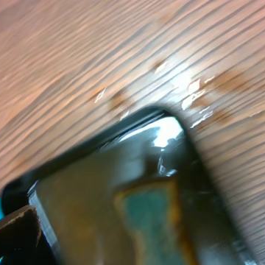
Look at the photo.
Fingertips to the black tray near (74, 187), what's the distance in meters? Use a full sentence.
Answer:
Measured at the fingertips, my distance to the black tray near (74, 187) is 0.169 m.
If I wanted my jaws lined up with the green sponge near (155, 214), how far would I slide sideways in meters? Use a full sentence.
Answer:
The left-right offset of the green sponge near (155, 214) with respect to the end effector is 0.002 m to the right.
if the hand moves 0.17 m straight ahead, does it still fall short of the green sponge near (155, 214)
Reply YES or NO.
Answer:
NO
